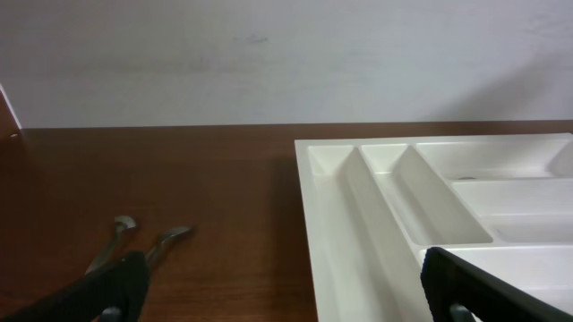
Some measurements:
[INFO] the slim metal utensil near <126, 224> L-R distance from jaws: 7.7 inches to the left
[INFO] the tray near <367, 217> left/right from fingers: 3.9 inches to the right
